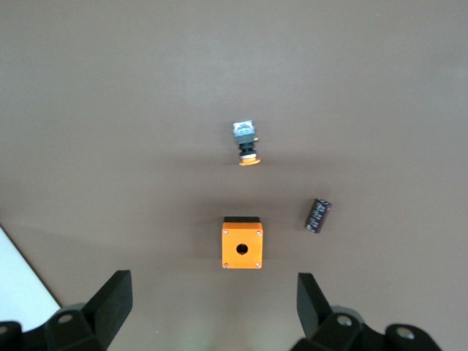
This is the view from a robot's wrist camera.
In the direction the gripper is pointing, how far off is the orange box at pixel x=243, y=232? 13.2 inches
How much lateral travel brings the tool tip in line with the orange box at pixel x=243, y=232? 1.1 inches right
